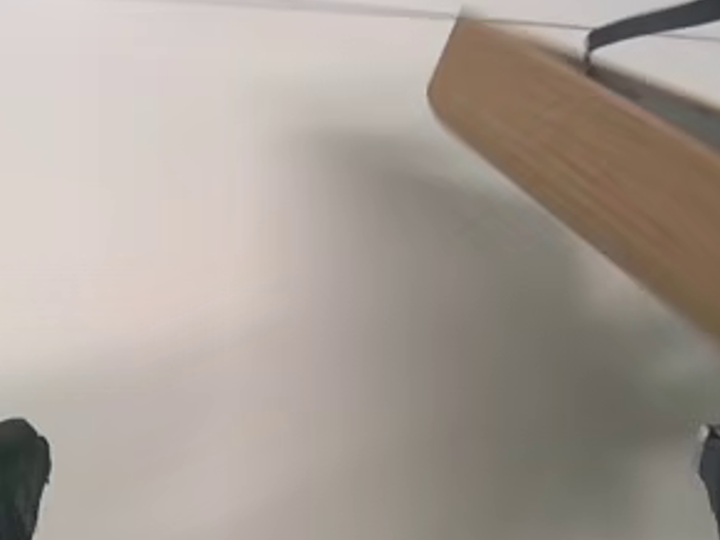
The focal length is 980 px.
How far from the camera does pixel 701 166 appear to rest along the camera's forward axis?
162 millimetres

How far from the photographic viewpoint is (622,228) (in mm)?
170

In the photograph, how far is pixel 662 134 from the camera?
0.169m

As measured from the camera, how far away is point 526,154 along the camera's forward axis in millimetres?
192

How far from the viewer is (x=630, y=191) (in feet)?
0.563

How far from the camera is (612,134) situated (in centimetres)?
17.7

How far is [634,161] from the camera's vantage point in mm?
172

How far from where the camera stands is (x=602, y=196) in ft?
0.575
